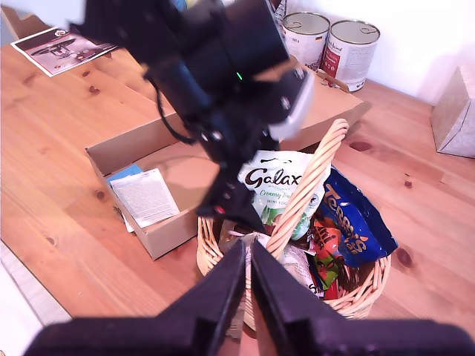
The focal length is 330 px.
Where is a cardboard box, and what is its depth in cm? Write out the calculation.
Position in the image: (453, 118)
Edges: (453, 76), (453, 153)
Apparent span = 153 - 76 = 77 px
Real span ≈ 14.7 cm
Depth = focal length * real span / apparent span = 330 * 14.7 / 77 = 63.0 cm
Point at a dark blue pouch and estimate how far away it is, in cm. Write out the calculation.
Position in the image: (367, 241)
Edges: (327, 179), (375, 259)
Apparent span = sqrt((375 - 327)^2 + (259 - 179)^2) = 93 px
Real span ≈ 9.8 cm
Depth = focal length * real span / apparent span = 330 * 9.8 / 93 = 34.8 cm
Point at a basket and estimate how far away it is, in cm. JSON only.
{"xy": [353, 305], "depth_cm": 32.9}
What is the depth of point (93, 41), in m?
0.245
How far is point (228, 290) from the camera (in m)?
0.090
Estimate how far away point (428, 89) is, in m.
0.731
